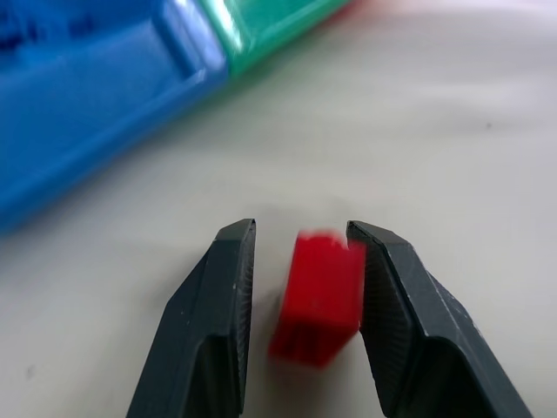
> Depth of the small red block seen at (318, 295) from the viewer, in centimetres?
7.0 cm
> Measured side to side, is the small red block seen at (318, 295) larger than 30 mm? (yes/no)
no
